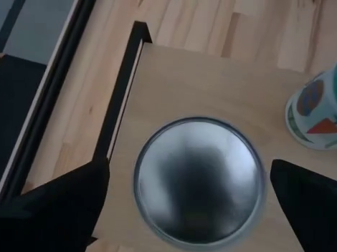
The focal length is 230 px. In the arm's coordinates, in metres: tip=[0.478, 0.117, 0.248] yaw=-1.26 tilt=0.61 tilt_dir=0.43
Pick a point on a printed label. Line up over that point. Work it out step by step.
Printed label: at (324, 127)
Spot straight below the gripper: (195, 173)
Gap right in the picture ≈ 0.092 m
Gap up in the picture ≈ 0.034 m
Picture right, in the arm's axes = (cos(yaw), sin(yaw)) = (cos(-1.26), sin(-1.26)) = (0.306, -0.952)
Picture up, in the arm's axes = (-sin(yaw), cos(yaw)) = (0.952, 0.306)
Move = gap right · picture right + gap up · picture up = 0.092 · (0.306, -0.952) + 0.034 · (0.952, 0.306) = (0.061, -0.077) m
Goal = tip + move = (0.478, 0.117) + (0.061, -0.077) = (0.539, 0.040) m
Length of the move = √(0.061² + (-0.077)²) = 0.098 m
Already lined up (within 0.02 m)? 0.098 ≥ 0.02, so no
